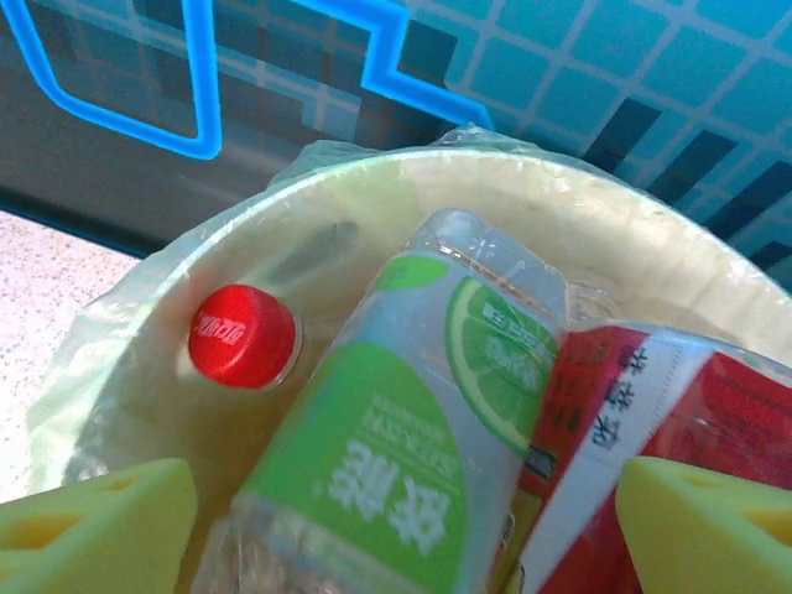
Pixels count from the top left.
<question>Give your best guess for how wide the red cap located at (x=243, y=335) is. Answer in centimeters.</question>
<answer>3.0 centimeters</answer>
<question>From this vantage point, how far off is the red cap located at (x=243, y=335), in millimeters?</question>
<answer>136 millimeters</answer>
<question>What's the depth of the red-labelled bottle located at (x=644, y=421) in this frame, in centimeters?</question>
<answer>11.1 centimeters</answer>
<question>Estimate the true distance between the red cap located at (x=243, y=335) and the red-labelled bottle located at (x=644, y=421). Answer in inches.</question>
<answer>4.1 inches</answer>
